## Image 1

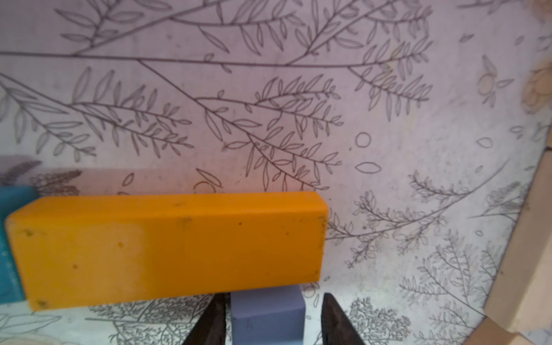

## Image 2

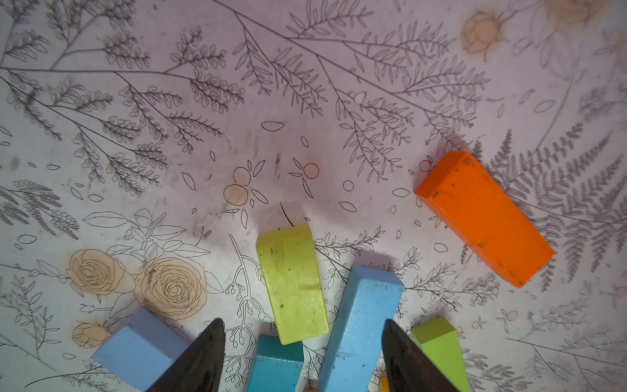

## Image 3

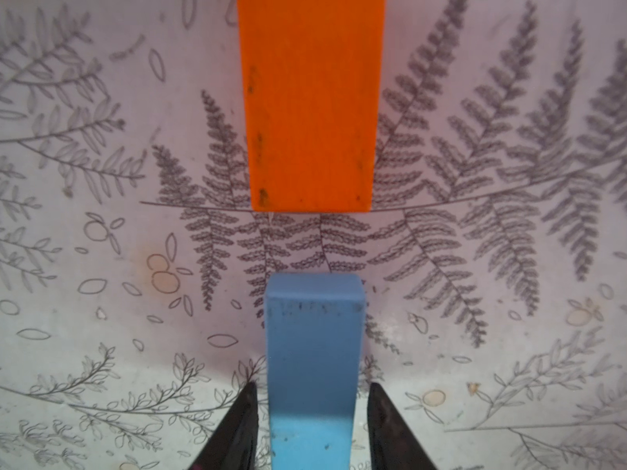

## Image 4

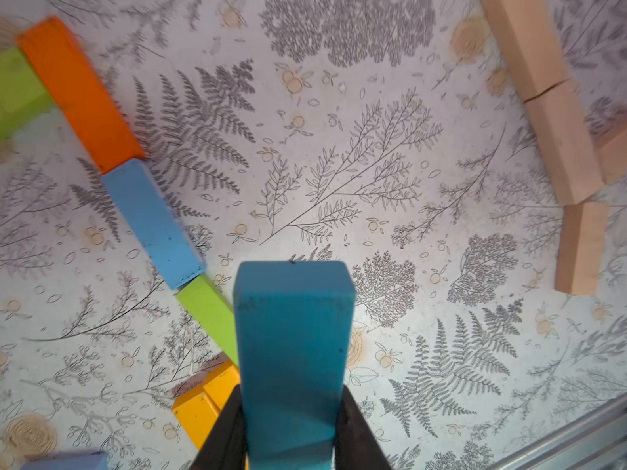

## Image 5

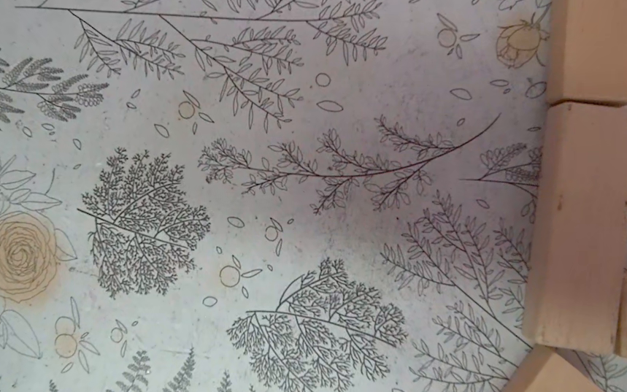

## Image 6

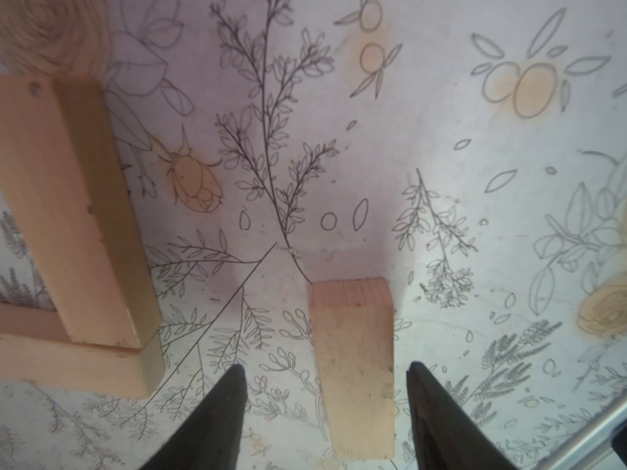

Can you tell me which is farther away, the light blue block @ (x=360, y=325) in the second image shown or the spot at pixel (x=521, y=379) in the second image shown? the spot at pixel (x=521, y=379) in the second image shown
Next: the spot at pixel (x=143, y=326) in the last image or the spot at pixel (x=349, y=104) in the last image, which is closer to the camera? the spot at pixel (x=349, y=104) in the last image
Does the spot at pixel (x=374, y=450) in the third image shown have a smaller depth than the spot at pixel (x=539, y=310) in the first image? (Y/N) Y
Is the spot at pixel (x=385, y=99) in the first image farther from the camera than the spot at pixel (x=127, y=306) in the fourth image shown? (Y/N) N
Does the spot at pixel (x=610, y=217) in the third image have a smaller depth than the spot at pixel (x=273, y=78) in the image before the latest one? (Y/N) Y
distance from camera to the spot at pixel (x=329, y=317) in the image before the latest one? 8.6in
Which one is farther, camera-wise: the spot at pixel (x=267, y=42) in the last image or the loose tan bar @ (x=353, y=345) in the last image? the loose tan bar @ (x=353, y=345) in the last image
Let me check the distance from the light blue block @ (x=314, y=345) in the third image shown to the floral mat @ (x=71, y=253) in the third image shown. 3.1in
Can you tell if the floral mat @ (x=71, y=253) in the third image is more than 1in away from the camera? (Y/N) Y
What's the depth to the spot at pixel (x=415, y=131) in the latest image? 3.1in
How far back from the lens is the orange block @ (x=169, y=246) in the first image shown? 2.7in
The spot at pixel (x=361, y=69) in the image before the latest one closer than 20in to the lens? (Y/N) Y
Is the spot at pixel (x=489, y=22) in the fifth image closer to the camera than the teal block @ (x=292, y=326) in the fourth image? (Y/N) N
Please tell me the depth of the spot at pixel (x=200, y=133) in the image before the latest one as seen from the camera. 8.6in
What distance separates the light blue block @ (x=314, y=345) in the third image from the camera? 2.9in
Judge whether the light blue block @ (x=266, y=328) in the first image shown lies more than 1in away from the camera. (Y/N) Y
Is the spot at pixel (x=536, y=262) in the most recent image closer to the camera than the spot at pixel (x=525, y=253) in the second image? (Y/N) Y
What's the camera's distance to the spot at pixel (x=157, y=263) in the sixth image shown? 4.4in
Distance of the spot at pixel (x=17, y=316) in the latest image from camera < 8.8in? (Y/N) Y
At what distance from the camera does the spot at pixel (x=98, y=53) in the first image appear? 2.4in
